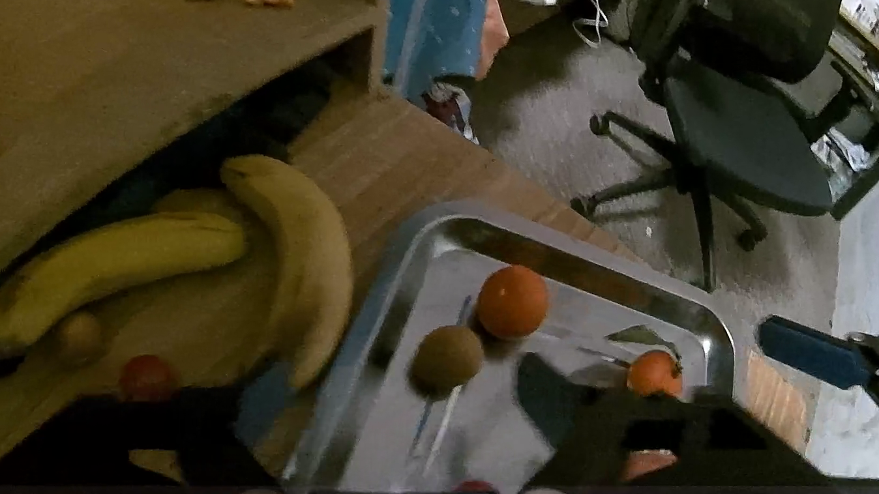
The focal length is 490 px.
If someone meant to list the kiwi and the bananas from left to right but mistakenly went right to left, which would they name first, the kiwi or the bananas?
Answer: the kiwi
Quick one: tapping the kiwi to move it nearer the bananas. right or left side, as seen in the image?
Answer: right
